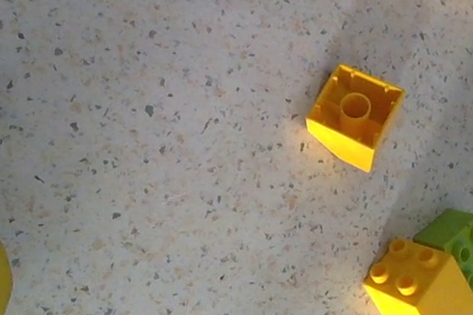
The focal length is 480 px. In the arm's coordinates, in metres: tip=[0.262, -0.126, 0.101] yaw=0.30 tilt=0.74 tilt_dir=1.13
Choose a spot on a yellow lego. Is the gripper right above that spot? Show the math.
Yellow lego: at (355, 115)
Where the gripper would land: (110, 196)
Error right in the picture ≈ 0.102 m
Error up in the picture ≈ 0.029 m
Picture right, in the arm's axes = (cos(yaw), sin(yaw)) = (cos(0.30), sin(0.30)) = (0.955, 0.296)
Picture up, in the arm's axes = (-sin(yaw), cos(yaw)) = (-0.296, 0.955)
Move = error right * picture right + error up * picture up = 0.102 * (0.955, 0.296) + 0.029 * (-0.296, 0.955) = (0.089, 0.058) m
New position = tip + move = (0.262, -0.126) + (0.089, 0.058) = (0.351, -0.068) m
Distance to move = sqrt(0.089^2 + 0.058^2) = 0.106 m
Lined up (within 0.02 m)? 0.106 >= 0.02, so no
